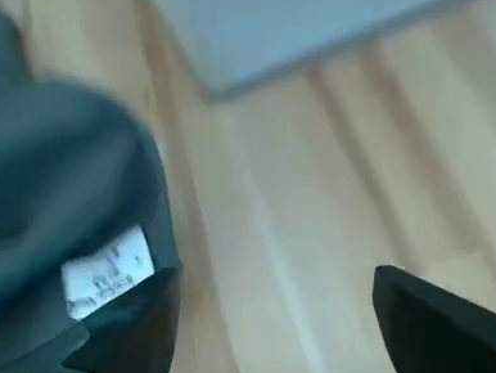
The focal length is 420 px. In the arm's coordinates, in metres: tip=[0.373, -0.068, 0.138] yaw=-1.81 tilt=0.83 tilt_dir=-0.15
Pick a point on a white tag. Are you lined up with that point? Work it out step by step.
White tag: pixel (102, 275)
Going straight down, the gripper lands at: (281, 365)
Error right in the image ~ -0.106 m
Error up in the image ~ 0.050 m
Image right, in the arm's axes = (cos(yaw), sin(yaw)) = (cos(-1.81), sin(-1.81)) = (-0.237, -0.972)
Image up, in the arm's axes = (-sin(yaw), cos(yaw)) = (0.972, -0.237)
Move = error right * image right + error up * image up = -0.106 * (-0.237, -0.972) + 0.050 * (0.972, -0.237) = (0.074, 0.091) m
Goal = tip + move = (0.373, -0.068) + (0.074, 0.091) = (0.447, 0.023) m
Distance to move = sqrt(0.074**2 + 0.091**2) = 0.117 m
Lined up (within 0.02 m)? 0.117 >= 0.02, so no
